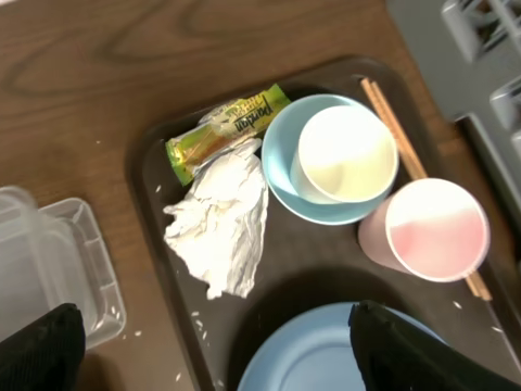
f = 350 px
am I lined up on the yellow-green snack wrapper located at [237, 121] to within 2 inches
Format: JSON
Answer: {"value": true}
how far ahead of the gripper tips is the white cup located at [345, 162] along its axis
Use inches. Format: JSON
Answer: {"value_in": 7.3}
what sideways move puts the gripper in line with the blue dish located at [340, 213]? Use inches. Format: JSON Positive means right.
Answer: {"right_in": 4.3}
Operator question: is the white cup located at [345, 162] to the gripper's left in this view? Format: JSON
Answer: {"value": false}
